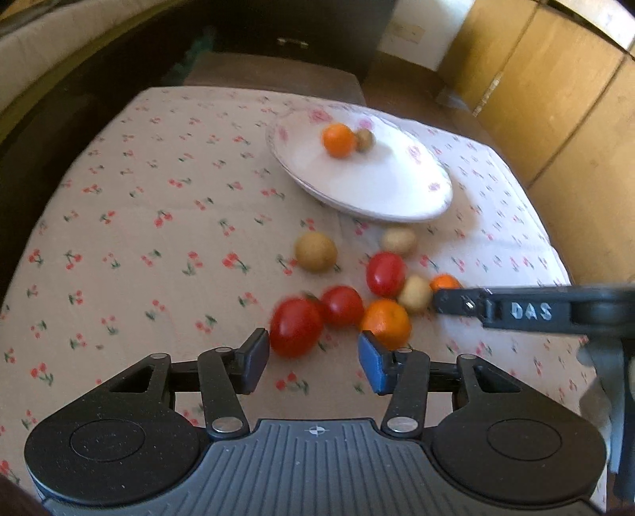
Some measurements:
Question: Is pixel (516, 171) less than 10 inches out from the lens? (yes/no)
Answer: no

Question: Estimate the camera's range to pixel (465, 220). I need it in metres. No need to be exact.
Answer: 0.30 metres, roughly.

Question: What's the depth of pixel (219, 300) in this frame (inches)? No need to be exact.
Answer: Depth: 7 inches.

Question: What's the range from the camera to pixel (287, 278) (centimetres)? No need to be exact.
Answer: About 21 centimetres.

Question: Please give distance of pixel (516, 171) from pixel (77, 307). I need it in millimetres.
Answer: Roughly 1094 millimetres in a straight line.

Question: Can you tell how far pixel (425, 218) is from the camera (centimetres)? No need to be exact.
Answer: I'd estimate 23 centimetres.

